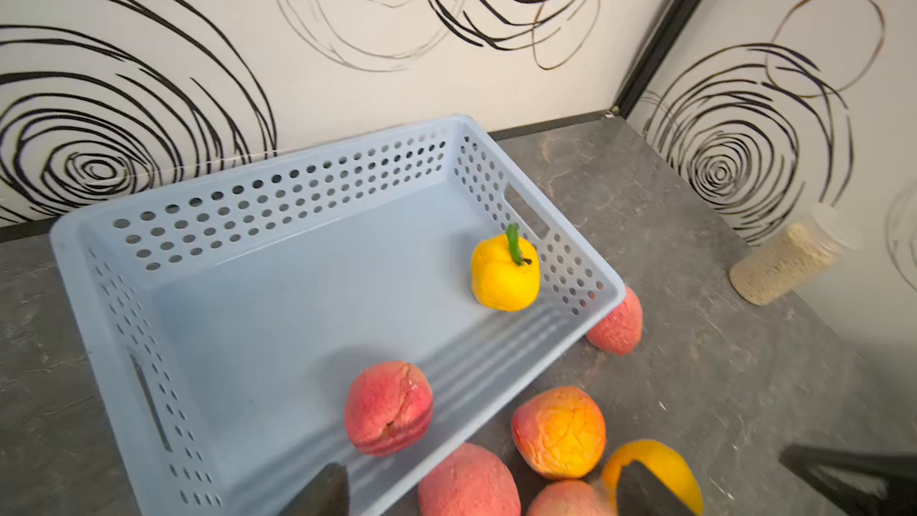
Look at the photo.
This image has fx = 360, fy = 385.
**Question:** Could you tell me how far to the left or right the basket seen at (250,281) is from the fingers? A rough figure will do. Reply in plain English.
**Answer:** Laterally, the basket seen at (250,281) lies away from the gripper tips by 0.20m to the left.

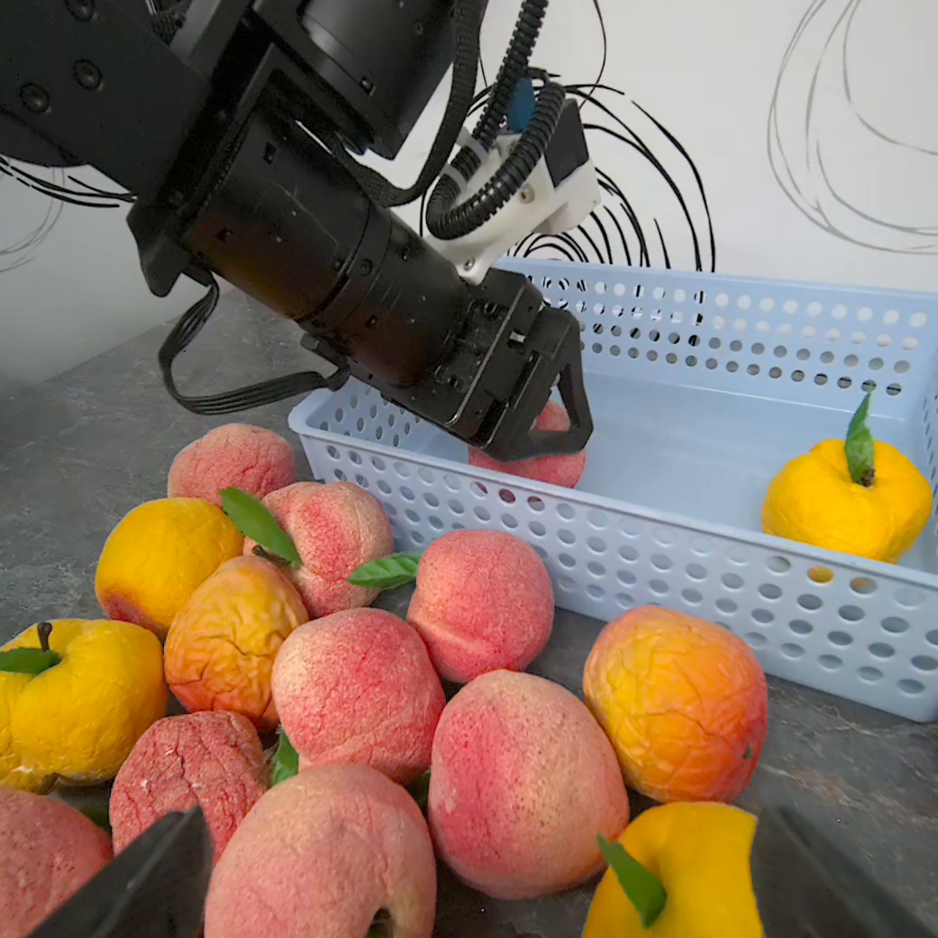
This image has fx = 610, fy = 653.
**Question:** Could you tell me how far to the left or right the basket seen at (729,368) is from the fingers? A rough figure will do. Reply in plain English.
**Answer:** Laterally, the basket seen at (729,368) lies away from the gripper tips by 0.18m to the right.

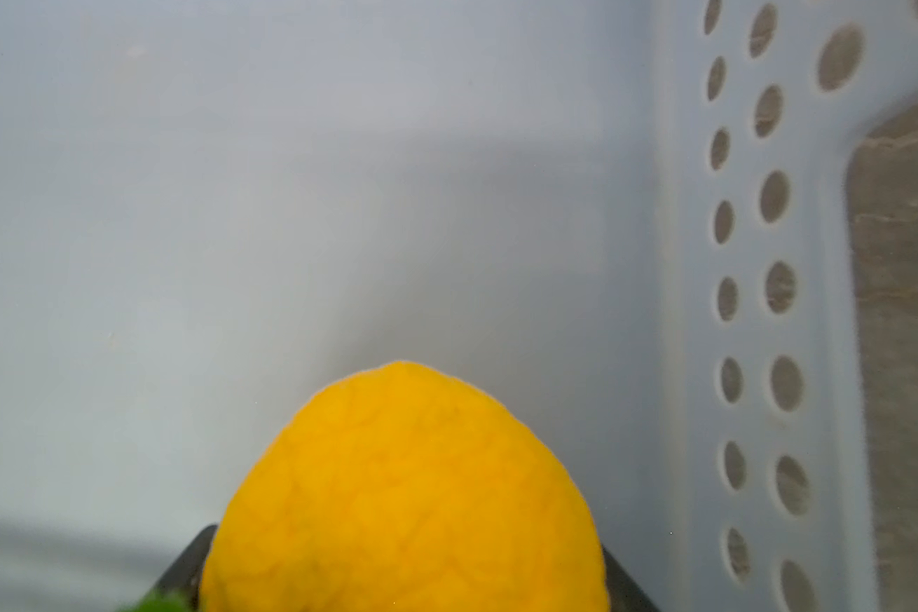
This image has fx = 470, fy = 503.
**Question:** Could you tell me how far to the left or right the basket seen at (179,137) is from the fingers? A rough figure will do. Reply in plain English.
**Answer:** Laterally, the basket seen at (179,137) lies away from the gripper tips by 0.07m to the left.

